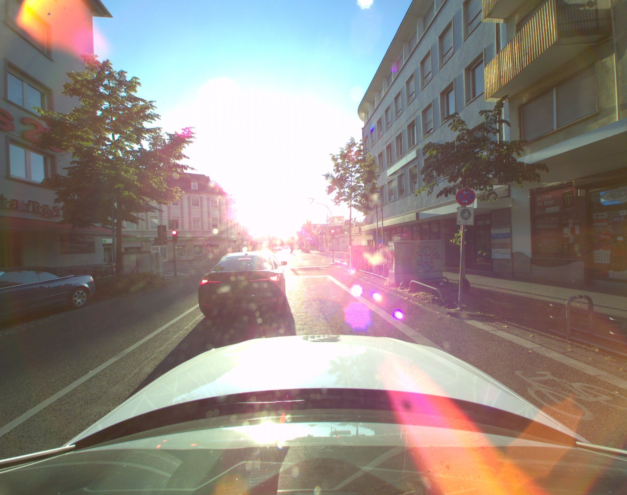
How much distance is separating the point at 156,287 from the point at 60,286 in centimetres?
441

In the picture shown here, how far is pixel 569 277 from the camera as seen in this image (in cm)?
755

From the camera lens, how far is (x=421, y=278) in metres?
8.33

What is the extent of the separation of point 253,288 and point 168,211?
39816 millimetres

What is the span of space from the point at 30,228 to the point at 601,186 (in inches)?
726

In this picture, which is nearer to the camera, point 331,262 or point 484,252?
point 484,252

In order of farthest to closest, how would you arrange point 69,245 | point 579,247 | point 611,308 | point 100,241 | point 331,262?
point 331,262
point 100,241
point 69,245
point 579,247
point 611,308

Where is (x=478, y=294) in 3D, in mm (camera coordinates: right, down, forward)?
(4478, 1347, 6542)

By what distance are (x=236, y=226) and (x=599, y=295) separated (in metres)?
51.6

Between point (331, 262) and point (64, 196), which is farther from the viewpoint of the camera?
point (331, 262)

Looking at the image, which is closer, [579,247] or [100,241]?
[579,247]

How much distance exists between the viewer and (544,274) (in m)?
8.25

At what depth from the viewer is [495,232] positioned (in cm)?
1004

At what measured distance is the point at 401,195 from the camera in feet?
60.5

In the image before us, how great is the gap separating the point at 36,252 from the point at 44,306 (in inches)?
274

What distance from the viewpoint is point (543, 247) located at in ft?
27.3

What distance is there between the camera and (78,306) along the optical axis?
6991 millimetres

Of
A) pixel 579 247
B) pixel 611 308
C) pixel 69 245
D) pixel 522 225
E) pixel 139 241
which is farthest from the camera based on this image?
pixel 139 241

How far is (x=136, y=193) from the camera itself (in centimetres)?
1054

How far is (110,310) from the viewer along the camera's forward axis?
6590 mm

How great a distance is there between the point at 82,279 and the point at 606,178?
15406 mm

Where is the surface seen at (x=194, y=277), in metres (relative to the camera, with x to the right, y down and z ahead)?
(-7.37, 1.88, 14.04)

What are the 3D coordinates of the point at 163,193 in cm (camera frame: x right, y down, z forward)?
(-677, -229, 1030)
